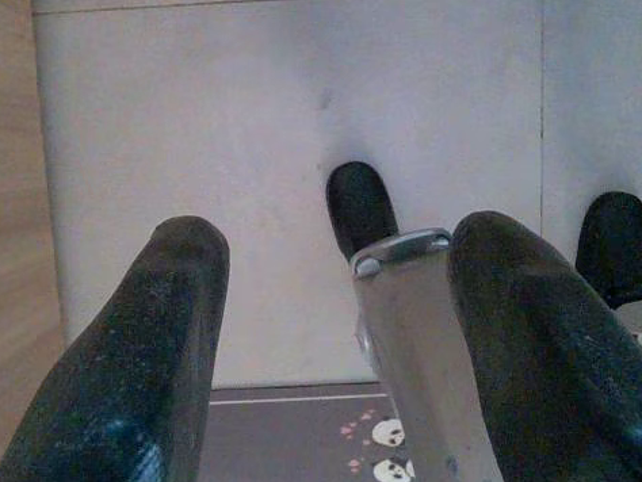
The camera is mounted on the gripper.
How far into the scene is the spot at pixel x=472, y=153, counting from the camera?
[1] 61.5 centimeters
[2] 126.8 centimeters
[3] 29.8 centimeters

[1]

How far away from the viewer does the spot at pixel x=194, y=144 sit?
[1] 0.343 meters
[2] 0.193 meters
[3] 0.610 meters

[3]

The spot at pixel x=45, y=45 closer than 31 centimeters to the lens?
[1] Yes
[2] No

[2]

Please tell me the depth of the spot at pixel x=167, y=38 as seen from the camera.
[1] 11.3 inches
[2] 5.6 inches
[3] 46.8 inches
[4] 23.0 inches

[4]

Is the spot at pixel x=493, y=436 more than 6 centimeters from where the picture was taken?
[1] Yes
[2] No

[1]

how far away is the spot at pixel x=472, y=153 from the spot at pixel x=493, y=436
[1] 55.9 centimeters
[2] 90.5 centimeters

[1]

